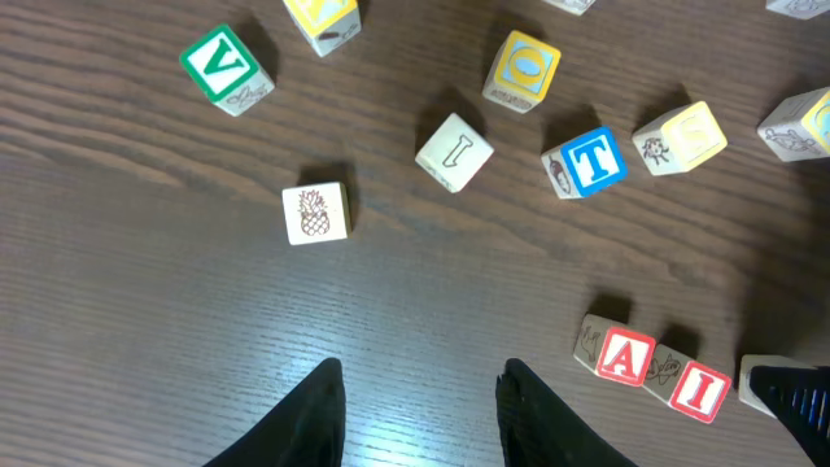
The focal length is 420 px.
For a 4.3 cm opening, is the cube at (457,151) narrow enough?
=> Yes.
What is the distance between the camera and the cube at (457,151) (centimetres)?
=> That's 22.4 cm.
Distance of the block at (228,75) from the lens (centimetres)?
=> About 21.3 cm from the camera.
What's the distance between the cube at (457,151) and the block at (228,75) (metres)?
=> approx 0.123 m
